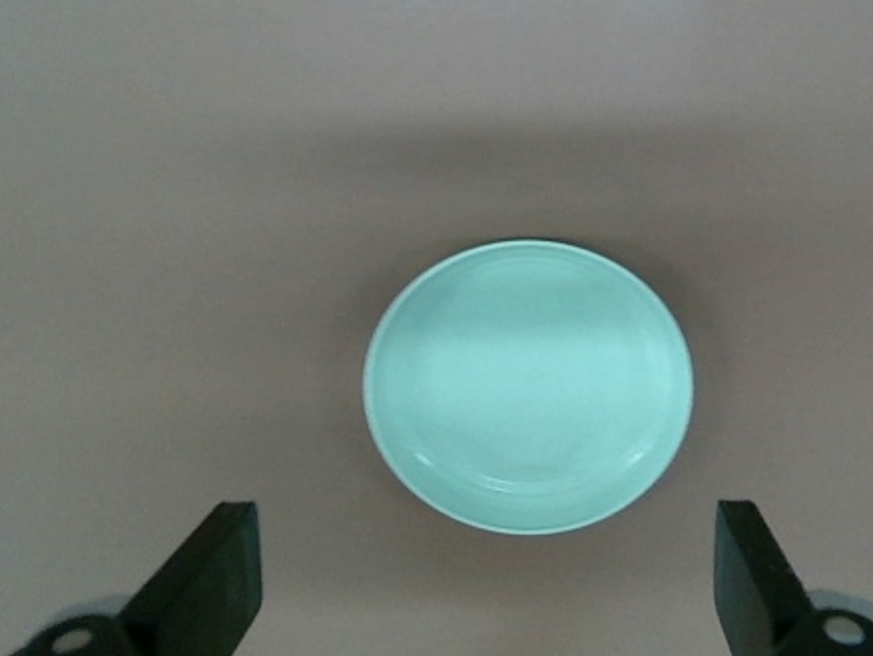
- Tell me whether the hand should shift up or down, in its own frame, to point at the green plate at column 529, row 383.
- down
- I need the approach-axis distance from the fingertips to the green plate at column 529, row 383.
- approx. 323 mm
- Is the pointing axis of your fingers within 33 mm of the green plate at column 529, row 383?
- no
